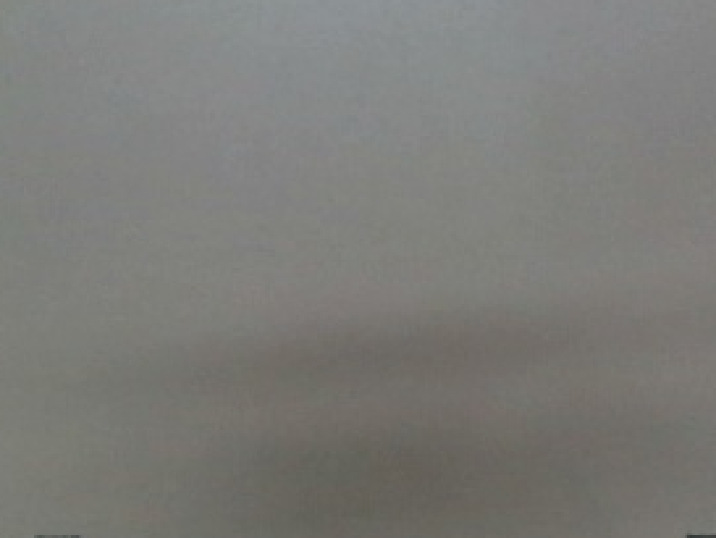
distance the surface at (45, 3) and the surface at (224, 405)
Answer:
26.9 cm.
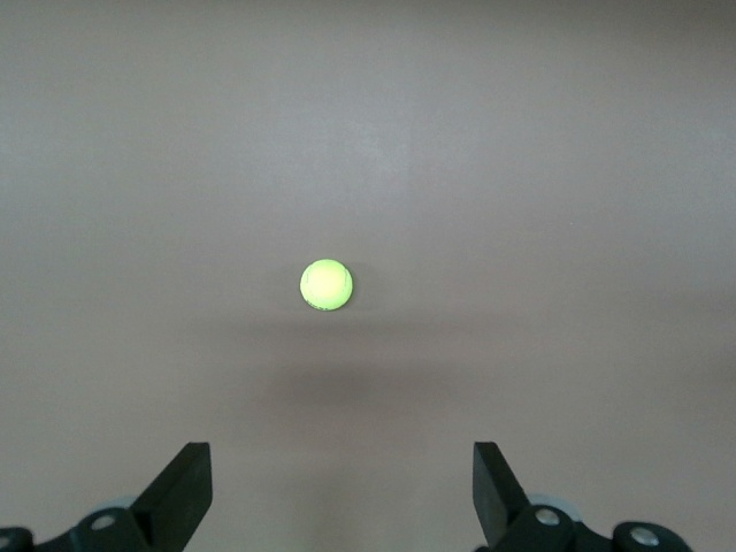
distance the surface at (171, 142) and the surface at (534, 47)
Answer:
48.5 cm.
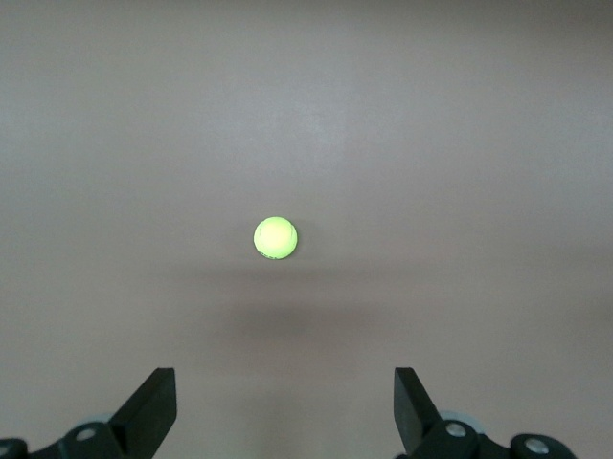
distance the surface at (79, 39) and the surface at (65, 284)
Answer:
39.1 cm.
